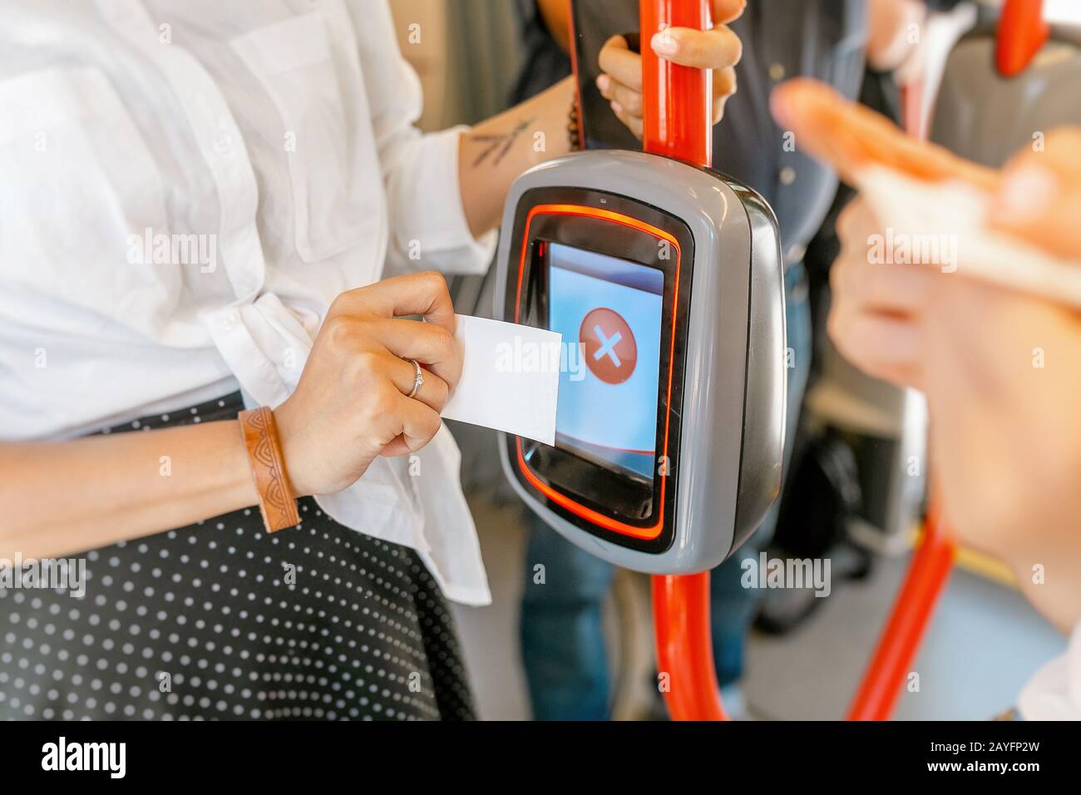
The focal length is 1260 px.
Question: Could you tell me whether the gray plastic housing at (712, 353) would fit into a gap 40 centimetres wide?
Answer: yes

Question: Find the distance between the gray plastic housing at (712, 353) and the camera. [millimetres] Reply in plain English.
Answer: Looking through the camera, the gray plastic housing at (712, 353) is about 761 millimetres away.

